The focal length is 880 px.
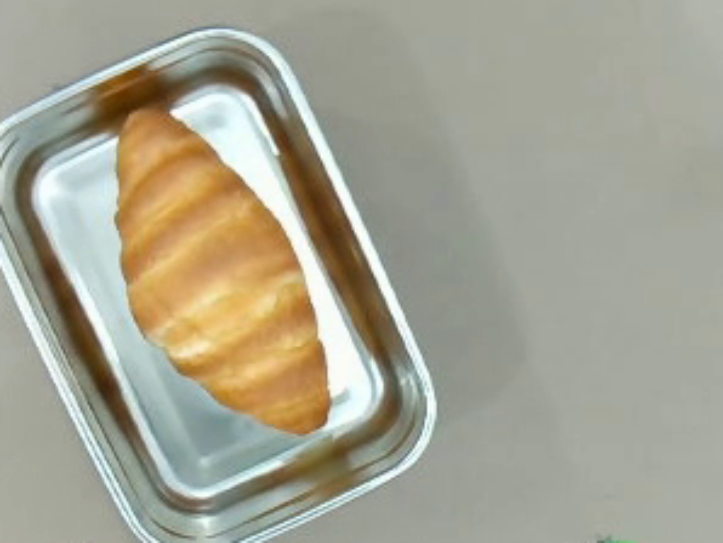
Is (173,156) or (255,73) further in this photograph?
(255,73)

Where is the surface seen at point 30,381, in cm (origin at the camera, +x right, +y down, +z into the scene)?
(-14.2, 4.7, 35.8)

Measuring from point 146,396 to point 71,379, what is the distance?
0.033 m

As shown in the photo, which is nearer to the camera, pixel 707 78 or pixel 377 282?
pixel 377 282

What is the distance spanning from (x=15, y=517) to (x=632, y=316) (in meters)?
0.296

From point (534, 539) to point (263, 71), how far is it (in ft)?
0.807

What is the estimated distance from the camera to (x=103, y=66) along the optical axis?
14.16 inches

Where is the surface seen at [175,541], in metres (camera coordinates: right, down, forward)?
(-0.078, 0.114, 0.353)

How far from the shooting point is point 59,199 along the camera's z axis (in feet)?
1.174

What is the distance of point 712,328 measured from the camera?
1.335 ft

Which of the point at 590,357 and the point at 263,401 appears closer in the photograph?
the point at 263,401

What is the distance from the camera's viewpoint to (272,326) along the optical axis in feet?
1.094

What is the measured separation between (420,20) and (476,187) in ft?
0.257

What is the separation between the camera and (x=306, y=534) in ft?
1.244

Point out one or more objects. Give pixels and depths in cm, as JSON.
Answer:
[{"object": "uncovered tin", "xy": [353, 418], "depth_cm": 38.0}]

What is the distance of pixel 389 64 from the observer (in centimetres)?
37.9

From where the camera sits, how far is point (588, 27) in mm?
393

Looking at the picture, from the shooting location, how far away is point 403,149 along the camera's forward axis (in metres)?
0.380
